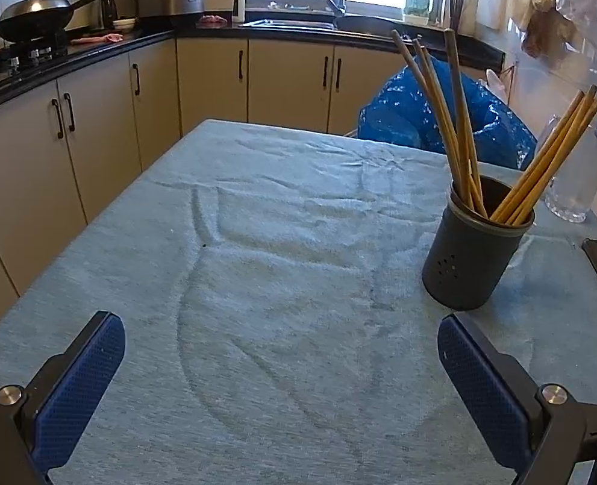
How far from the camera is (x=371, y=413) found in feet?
0.772

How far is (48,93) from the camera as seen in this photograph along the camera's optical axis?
2.699 feet

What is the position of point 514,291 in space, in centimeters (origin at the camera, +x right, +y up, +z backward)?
(22.4, -5.6, -33.6)

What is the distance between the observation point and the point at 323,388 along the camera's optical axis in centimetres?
25.0

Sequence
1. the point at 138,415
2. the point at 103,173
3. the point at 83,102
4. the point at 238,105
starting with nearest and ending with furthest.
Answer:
the point at 138,415 → the point at 83,102 → the point at 103,173 → the point at 238,105

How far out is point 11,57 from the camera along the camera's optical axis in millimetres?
862

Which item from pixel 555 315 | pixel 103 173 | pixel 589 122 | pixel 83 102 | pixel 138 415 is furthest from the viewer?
pixel 103 173

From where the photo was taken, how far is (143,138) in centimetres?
140.2

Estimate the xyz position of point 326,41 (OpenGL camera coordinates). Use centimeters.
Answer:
(12.1, 80.0, -133.0)

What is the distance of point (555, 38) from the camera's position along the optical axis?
74.5 cm

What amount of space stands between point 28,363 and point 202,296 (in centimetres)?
16.1

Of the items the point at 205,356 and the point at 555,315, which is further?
the point at 555,315

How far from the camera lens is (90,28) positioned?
1411 mm

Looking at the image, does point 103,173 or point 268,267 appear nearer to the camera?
point 268,267

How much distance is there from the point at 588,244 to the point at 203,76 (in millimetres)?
1578

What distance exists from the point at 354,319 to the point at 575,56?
3.038 feet

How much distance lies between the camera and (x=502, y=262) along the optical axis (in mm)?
281

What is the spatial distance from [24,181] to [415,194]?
0.993 meters

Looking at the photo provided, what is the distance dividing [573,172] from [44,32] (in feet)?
4.932

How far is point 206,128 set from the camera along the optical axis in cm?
59.2

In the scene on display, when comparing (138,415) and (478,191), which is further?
(478,191)

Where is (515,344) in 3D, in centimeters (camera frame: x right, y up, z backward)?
(19.4, -9.5, -28.3)

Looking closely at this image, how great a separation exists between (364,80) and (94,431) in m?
1.489
